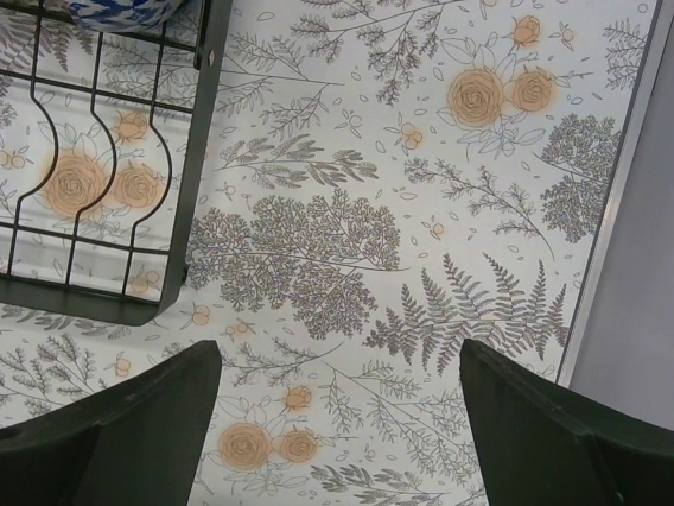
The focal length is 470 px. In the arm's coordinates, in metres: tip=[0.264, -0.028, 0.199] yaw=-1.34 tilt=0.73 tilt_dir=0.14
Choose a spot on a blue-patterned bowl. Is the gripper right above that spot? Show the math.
Blue-patterned bowl: pixel (125, 20)
Going straight down, the gripper lands at: (321, 278)
Offset right in the picture ≈ -0.101 m
Offset up in the picture ≈ 0.142 m
Picture right, in the arm's axes = (cos(yaw), sin(yaw)) = (cos(-1.34), sin(-1.34)) = (0.229, -0.973)
Picture up, in the arm's axes = (-sin(yaw), cos(yaw)) = (0.973, 0.229)
Move = offset right · picture right + offset up · picture up = -0.101 · (0.229, -0.973) + 0.142 · (0.973, 0.229) = (0.115, 0.131) m
Goal = tip + move = (0.264, -0.028) + (0.115, 0.131) = (0.379, 0.103) m
Length of the move = √(0.115² + 0.131²) = 0.174 m
Lined up (within 0.02 m)? 0.174 ≥ 0.02, so no
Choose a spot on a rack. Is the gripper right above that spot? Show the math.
Rack: pixel (72, 291)
Going straight down, the gripper lands at: (321, 278)
Offset right in the picture ≈ -0.162 m
Offset up in the picture ≈ -0.005 m
Picture right, in the arm's axes = (cos(yaw), sin(yaw)) = (cos(-1.34), sin(-1.34)) = (0.229, -0.973)
Picture up, in the arm's axes = (-sin(yaw), cos(yaw)) = (0.973, 0.229)
Move = offset right · picture right + offset up · picture up = -0.162 · (0.229, -0.973) + (-0.005) · (0.973, 0.229) = (-0.042, 0.156) m
Goal = tip + move = (0.264, -0.028) + (-0.042, 0.156) = (0.222, 0.128) m
Length of the move = √((-0.042)² + 0.156²) = 0.162 m
Lined up (within 0.02 m)? 0.162 ≥ 0.02, so no
